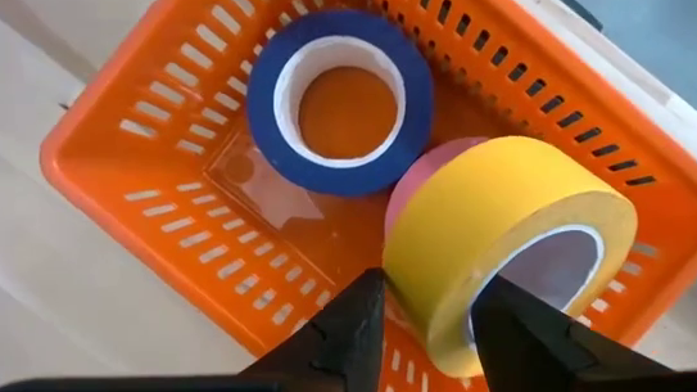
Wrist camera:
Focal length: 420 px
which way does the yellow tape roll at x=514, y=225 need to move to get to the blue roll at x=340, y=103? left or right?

Left.

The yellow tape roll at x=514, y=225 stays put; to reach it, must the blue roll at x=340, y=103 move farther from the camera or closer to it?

Closer.

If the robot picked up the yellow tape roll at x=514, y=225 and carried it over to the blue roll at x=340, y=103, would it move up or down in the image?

Up.

